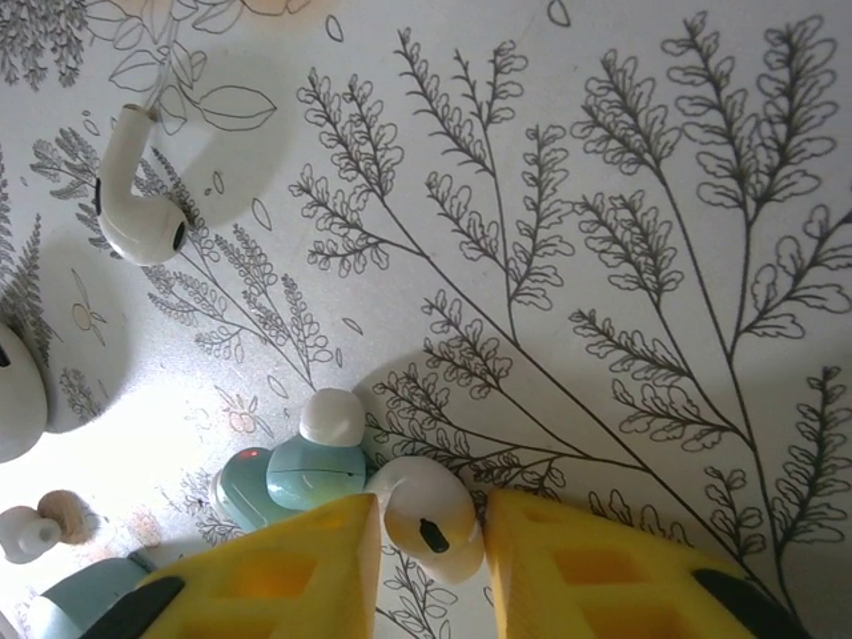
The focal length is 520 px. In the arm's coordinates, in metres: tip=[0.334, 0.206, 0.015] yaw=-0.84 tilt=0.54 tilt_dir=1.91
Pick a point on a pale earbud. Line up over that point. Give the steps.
Pale earbud: at (143, 226)
Where the gripper would land: (436, 517)
Gap right in the image ≈ -0.065 m
Gap up in the image ≈ 0.050 m
Image right, in the arm's axes = (cos(yaw), sin(yaw)) = (cos(-0.84), sin(-0.84)) = (0.667, -0.745)
Image up, in the arm's axes = (-sin(yaw), cos(yaw)) = (0.745, 0.667)
Move = gap right × image right + gap up × image up = -0.065 × (0.667, -0.745) + 0.050 × (0.745, 0.667) = (-0.006, 0.082) m
Goal = tip + move = (0.334, 0.206) + (-0.006, 0.082) = (0.328, 0.288) m
Length of the move = √((-0.006)² + 0.082²) = 0.082 m
Lined up already (within 0.02 m)? 0.082 ≥ 0.02, so no
